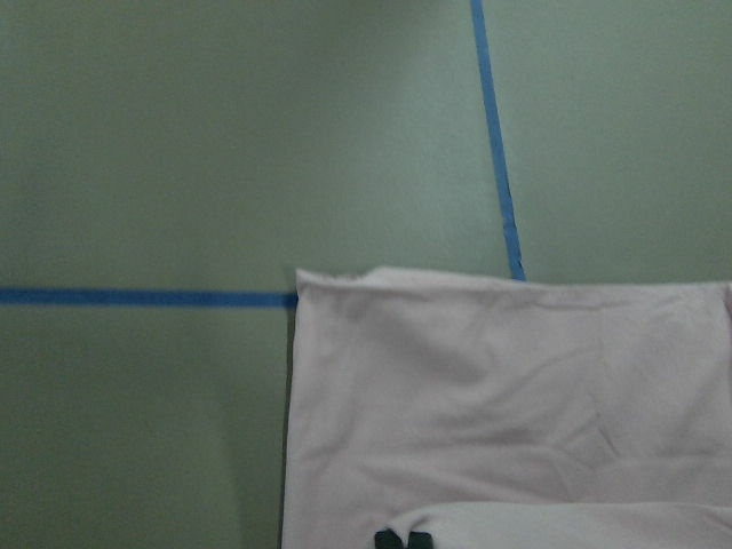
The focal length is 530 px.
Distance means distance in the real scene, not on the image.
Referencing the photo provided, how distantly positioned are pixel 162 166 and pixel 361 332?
0.565 ft

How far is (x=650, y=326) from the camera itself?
0.364 meters

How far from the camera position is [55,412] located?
0.294 m

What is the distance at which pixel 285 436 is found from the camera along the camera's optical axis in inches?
12.09

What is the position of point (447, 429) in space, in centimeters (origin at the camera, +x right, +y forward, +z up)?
(4.9, 32.1, -9.2)

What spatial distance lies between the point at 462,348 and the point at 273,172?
6.80 inches

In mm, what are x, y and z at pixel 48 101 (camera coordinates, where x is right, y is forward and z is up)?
(-215, 358, 119)

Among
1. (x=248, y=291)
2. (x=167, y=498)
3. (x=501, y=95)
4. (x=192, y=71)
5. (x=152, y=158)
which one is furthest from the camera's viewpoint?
(x=501, y=95)

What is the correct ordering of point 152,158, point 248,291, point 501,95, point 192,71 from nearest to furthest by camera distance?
point 248,291, point 152,158, point 192,71, point 501,95

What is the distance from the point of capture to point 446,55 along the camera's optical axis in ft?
1.380

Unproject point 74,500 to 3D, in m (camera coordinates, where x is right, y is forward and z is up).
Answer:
(-0.155, 0.281, -0.118)

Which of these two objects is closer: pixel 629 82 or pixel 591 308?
pixel 591 308

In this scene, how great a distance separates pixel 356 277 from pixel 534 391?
0.442ft

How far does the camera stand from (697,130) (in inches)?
17.07

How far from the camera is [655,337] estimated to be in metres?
0.362

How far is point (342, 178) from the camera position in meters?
0.369

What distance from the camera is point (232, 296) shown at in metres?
0.330

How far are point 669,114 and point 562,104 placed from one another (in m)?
0.094

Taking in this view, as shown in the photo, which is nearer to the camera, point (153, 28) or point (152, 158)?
point (152, 158)

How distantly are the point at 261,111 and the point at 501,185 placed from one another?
0.181 metres

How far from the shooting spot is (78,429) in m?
0.292

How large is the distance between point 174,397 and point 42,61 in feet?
0.837

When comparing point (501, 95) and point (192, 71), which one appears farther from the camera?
point (501, 95)
